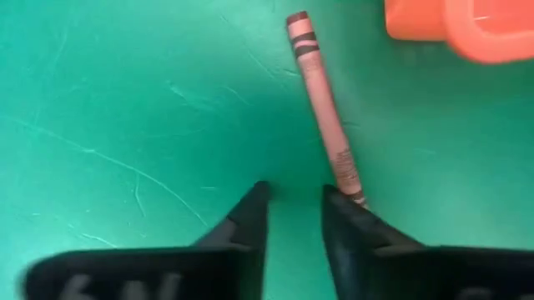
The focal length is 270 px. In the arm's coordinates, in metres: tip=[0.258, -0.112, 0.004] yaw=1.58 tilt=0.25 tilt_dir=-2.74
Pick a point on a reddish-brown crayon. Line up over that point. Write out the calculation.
Reddish-brown crayon: at (321, 99)
Spot straight below the gripper: (295, 197)
Offset right in the picture ≈ 0.009 m
Offset up in the picture ≈ 0.038 m
Picture right, in the arm's axes = (cos(yaw), sin(yaw)) = (cos(1.58), sin(1.58)) = (-0.009, 1.000)
Picture up, in the arm's axes = (-sin(yaw), cos(yaw)) = (-1.000, -0.009)
Move = offset right * picture right + offset up * picture up = 0.009 * (-0.009, 1.000) + 0.038 * (-1.000, -0.009) = (-0.038, 0.009) m
New position = tip + move = (0.258, -0.112) + (-0.038, 0.009) = (0.220, -0.103) m
Distance to move = sqrt((-0.038)^2 + 0.009^2) = 0.039 m
Lined up before the move (within 0.02 m)? 0.039 >= 0.02, so no
